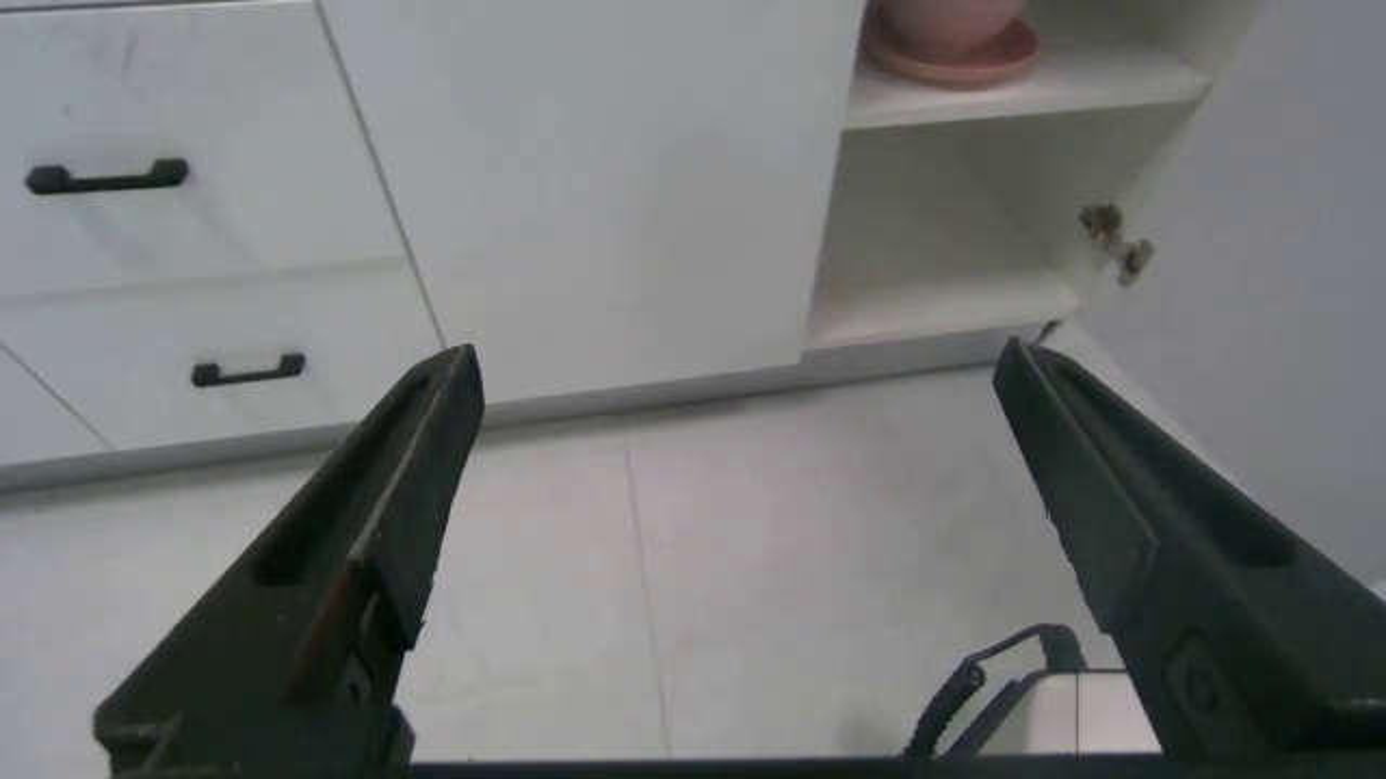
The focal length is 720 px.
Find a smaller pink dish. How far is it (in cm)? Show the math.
Position in the image: (999, 61)
Opposite edges: (871, 52), (1033, 54)
Span in the image = sqrt((1033 - 871)**2 + (54 - 52)**2) = 162 px
Actual span ~ 15.2 cm
Depth = focal length * actual span / span in the image = 720 * 15.2 / 162 = 67.6 cm
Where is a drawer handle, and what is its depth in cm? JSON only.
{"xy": [50, 180], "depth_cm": 51.7}
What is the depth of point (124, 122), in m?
0.508
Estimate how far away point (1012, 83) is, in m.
0.680
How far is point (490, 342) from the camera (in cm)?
73.4
